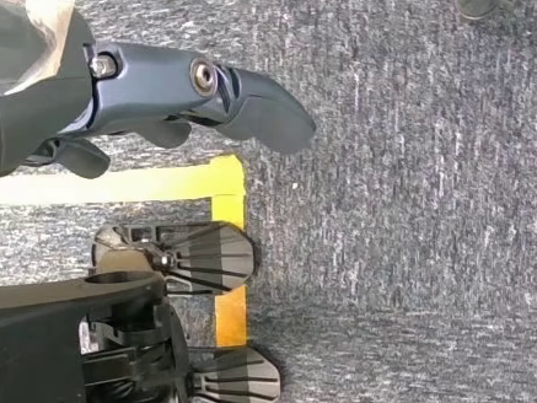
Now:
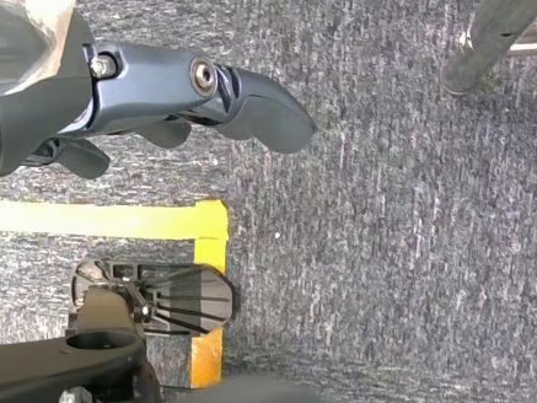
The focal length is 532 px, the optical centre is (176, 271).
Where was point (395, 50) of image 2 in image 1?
out of view
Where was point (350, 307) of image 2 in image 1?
[374, 254]
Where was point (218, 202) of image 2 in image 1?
[232, 157]
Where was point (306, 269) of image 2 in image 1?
[327, 218]
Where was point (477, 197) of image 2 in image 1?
[501, 128]
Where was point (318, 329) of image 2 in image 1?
[343, 279]
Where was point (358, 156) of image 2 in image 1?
[373, 97]
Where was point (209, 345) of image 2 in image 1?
[233, 303]
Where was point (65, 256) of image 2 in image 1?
[83, 225]
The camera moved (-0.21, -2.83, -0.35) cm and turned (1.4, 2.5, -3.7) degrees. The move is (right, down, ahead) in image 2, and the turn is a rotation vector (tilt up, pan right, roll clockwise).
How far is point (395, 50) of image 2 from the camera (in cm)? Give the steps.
Same point in image 1: out of view, so can't triangulate
Estimated depth ≈ 48.0 cm
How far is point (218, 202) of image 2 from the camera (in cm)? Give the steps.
Same point in image 1: (232, 157)
Lens distortion: small
Without the rotation = (232, 157) rotated by (-1.4, -2.5, 3.7) degrees = (215, 174)
Parallax in y = 174 - 202 = -28 px
Pixels from centre = 174 - 271 = -97 px
Depth = (focal length * move down - pixels from centre * move ahead) / parallax = (532 * (-2.83) - (-97) * (-0.35)) / (-28) = (-1505.56 - 33.95) / (-28) = -1539.51 / (-28) = 55.0 cm
